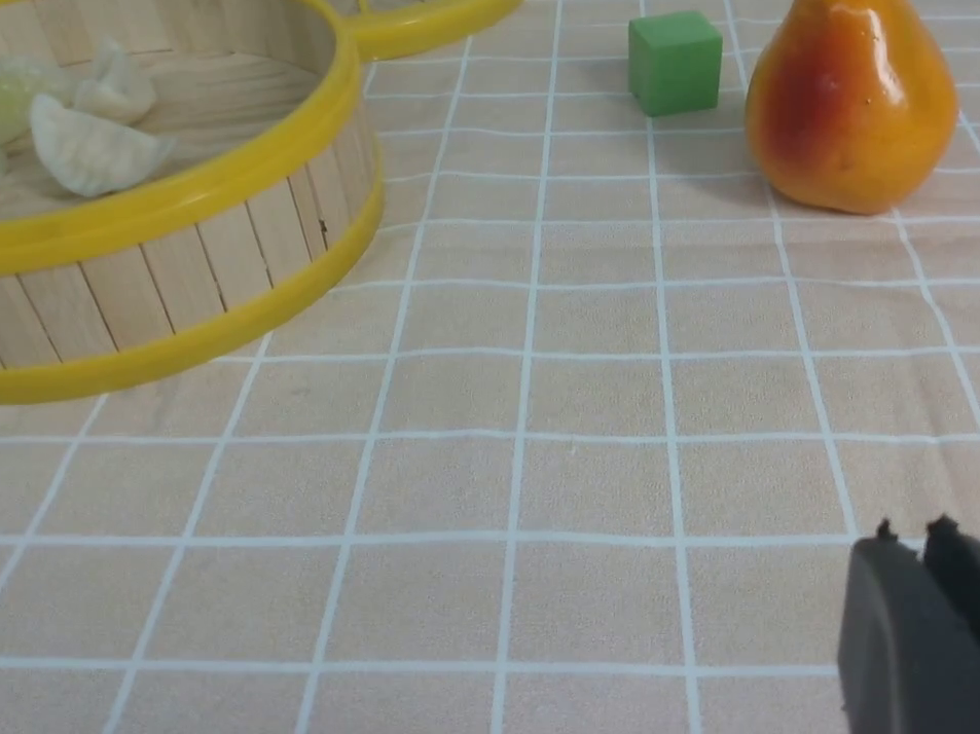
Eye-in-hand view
If the robot grabbed at the view's centre and missed the pale dumpling at (6, 79), which way should the next attempt move, left or right?
[A] left [B] right
[A] left

Pushing the creamy white dumpling at (98, 154) rightward: does that bring it nearer the image centre?
[A] no [B] yes
[B] yes

